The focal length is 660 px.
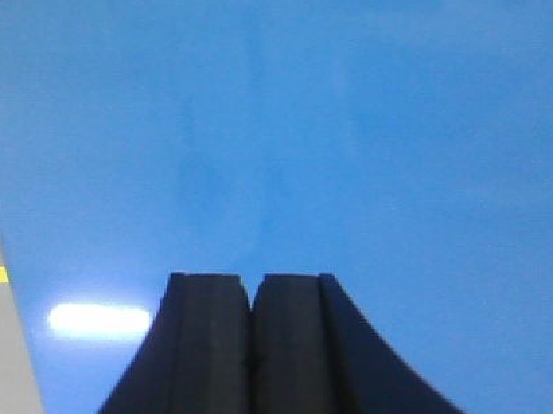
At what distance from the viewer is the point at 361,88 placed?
42.1 cm

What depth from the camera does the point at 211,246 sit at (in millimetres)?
500

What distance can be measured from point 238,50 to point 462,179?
18.2 centimetres

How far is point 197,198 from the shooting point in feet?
1.548

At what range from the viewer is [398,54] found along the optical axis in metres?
0.407

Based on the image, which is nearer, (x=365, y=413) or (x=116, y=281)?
(x=365, y=413)

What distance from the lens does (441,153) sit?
455 mm

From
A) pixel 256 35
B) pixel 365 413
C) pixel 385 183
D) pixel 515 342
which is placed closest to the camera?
pixel 365 413

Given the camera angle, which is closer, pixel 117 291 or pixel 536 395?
pixel 117 291

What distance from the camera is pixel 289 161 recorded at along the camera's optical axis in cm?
45.5

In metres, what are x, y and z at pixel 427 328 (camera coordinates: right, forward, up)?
(0.122, 0.559, -0.098)

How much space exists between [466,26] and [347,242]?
0.181 meters

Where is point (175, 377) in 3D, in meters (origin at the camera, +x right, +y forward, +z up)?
(-0.013, 0.089, -0.022)

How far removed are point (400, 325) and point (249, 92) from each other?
246mm

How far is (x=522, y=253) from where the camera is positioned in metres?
0.511

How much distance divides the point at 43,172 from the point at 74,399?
24.4 cm

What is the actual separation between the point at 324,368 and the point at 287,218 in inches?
15.36

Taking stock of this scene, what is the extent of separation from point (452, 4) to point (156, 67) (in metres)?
0.183

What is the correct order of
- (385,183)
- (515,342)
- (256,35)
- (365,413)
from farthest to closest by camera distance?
1. (515,342)
2. (385,183)
3. (256,35)
4. (365,413)

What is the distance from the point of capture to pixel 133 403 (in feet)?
0.275

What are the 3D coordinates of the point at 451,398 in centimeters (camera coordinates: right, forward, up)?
(15.0, 60.2, -16.4)

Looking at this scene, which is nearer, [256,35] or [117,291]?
[256,35]

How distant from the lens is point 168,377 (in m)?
0.089
